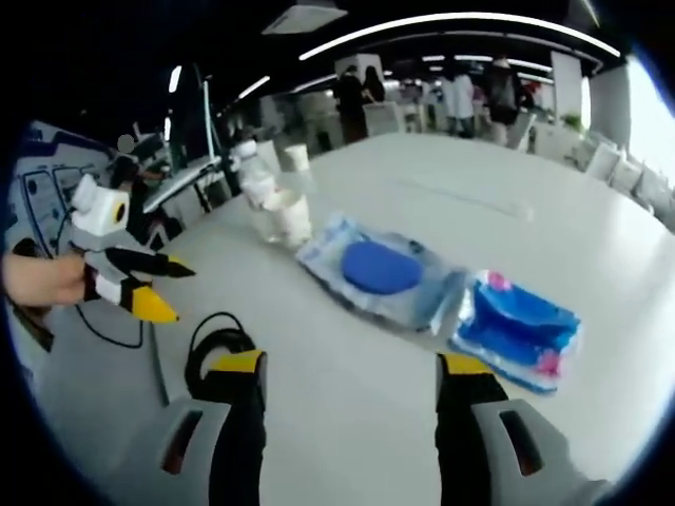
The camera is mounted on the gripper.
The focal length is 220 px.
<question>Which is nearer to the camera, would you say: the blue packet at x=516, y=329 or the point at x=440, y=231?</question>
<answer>blue packet at x=516, y=329</answer>
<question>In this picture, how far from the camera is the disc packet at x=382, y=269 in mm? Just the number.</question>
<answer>266</answer>
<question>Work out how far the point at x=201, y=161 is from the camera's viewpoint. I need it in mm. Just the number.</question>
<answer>513</answer>
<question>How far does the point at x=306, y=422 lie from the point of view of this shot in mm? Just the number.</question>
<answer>152</answer>
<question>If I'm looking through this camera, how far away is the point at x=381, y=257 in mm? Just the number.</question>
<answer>282</answer>
